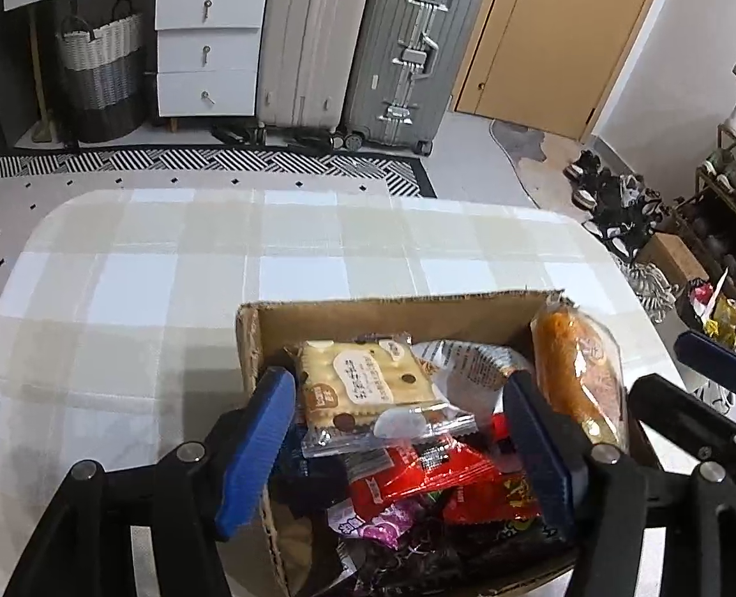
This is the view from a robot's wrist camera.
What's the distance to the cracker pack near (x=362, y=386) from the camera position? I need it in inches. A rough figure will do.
7 in
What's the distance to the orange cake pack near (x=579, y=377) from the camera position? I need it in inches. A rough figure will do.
7 in
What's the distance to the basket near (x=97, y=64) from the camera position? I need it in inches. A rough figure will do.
42 in
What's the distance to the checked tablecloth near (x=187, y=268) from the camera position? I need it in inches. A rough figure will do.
15 in
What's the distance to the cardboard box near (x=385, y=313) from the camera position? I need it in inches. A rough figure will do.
10 in
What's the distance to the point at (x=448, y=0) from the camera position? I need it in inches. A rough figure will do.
45 in
